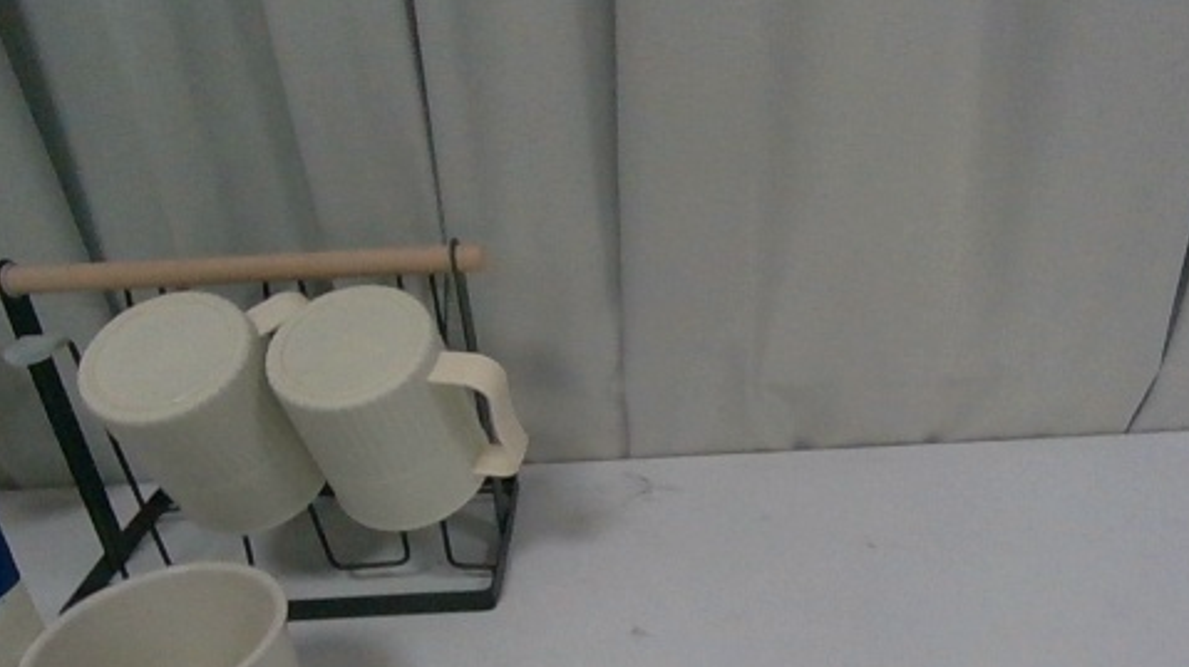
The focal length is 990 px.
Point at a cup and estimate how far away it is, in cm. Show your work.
Location: (366, 378)
Edge pixels: (333, 291), (462, 503)
Span in pixels = √((462 - 333)² + (503 - 291)²) = 248 px
Real span ≈ 11.6 cm
Depth = focal length · real span / span in pixels = 990 · 11.6 / 248 = 46.3 cm
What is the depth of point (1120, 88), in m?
0.51
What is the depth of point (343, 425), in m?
0.42
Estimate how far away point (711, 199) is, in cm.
53.8
